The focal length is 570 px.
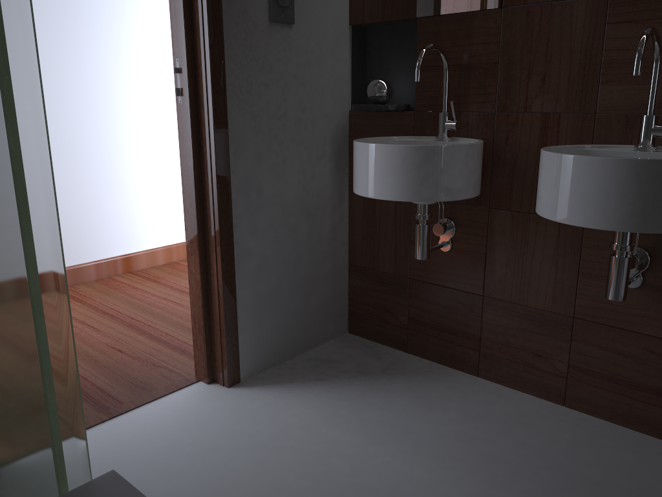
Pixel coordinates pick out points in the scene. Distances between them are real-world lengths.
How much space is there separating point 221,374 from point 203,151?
79 centimetres

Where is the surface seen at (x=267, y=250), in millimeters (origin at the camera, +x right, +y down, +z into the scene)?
(-231, 8, 2083)

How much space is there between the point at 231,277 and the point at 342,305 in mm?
641

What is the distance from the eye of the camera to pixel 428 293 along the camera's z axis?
86.4 inches

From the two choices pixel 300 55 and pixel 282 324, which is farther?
pixel 282 324

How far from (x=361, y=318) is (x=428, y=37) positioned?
115cm

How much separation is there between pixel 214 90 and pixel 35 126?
44.3 inches

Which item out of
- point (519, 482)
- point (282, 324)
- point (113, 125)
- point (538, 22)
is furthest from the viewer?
point (113, 125)

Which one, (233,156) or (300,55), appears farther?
(300,55)

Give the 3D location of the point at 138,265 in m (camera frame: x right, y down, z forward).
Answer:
(-1.16, 0.10, 3.45)

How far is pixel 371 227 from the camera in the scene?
232 centimetres

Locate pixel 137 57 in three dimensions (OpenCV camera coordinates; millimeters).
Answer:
(-1099, -1081, 3255)

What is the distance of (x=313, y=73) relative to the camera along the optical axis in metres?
2.11

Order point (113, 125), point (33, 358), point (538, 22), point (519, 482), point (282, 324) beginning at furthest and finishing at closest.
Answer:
point (113, 125) > point (282, 324) > point (538, 22) > point (519, 482) > point (33, 358)

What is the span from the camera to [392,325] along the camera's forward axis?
92.5 inches

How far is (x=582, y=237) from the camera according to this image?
69.7 inches

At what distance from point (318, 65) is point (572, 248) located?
1100mm

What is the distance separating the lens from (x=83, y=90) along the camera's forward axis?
3061mm

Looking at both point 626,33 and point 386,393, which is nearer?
point 626,33

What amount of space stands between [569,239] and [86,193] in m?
2.52

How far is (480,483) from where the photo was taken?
60.4 inches

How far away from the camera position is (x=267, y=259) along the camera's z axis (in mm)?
2092

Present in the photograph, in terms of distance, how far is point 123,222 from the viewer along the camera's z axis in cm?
336
